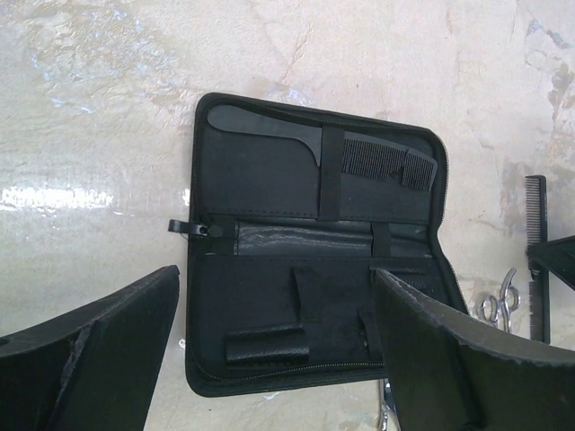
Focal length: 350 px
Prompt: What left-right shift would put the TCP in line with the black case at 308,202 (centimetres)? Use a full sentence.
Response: Seen from the wrist camera, the black case at 308,202 is offset from the fingertips by 2.1 cm right.

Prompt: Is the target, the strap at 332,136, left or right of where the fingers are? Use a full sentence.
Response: Aligning the TCP with the strap at 332,136 requires a shift to the right.

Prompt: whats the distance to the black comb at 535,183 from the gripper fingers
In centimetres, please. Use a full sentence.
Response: Distance from the claw tips to the black comb at 535,183 is estimated at 36.2 cm.

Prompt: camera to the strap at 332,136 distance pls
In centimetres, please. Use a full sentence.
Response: The z-distance from the camera to the strap at 332,136 is 28.4 cm.

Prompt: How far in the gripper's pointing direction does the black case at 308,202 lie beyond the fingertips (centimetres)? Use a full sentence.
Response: Moving straight along its axis, the tool tip reaches the level of the black case at 308,202 after 11.5 cm.

